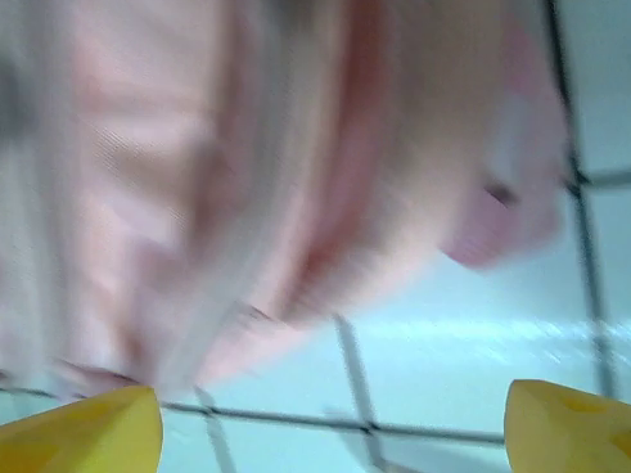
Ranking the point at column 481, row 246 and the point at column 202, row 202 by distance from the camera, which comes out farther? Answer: the point at column 481, row 246
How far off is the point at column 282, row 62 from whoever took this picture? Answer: 127 millimetres
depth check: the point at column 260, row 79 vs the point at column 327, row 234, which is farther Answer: the point at column 327, row 234
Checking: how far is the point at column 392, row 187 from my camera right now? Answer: 144 millimetres
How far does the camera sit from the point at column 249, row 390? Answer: 267 millimetres
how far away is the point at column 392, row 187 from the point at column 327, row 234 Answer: 24 millimetres
